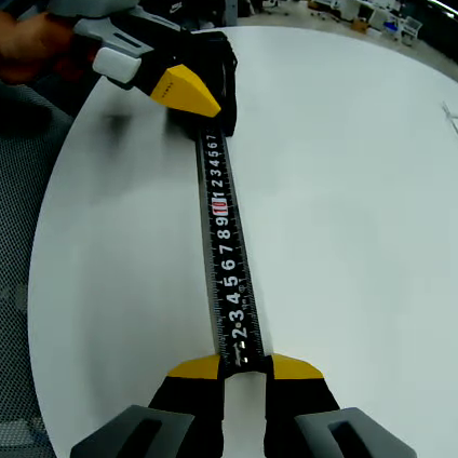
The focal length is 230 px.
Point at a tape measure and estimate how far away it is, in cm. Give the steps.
Position in the image: (229, 284)
Edge pixels: (206, 251), (244, 245)
Size in the image = sqrt((244 - 206)^2 + (251 - 245)^2) = 38 px
True size: about 2.1 cm
Depth = focal length * true size / size in the image = 230 * 2.1 / 38 = 12.7 cm
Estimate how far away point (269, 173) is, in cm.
16.4
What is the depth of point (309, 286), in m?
0.136
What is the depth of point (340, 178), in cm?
16.3
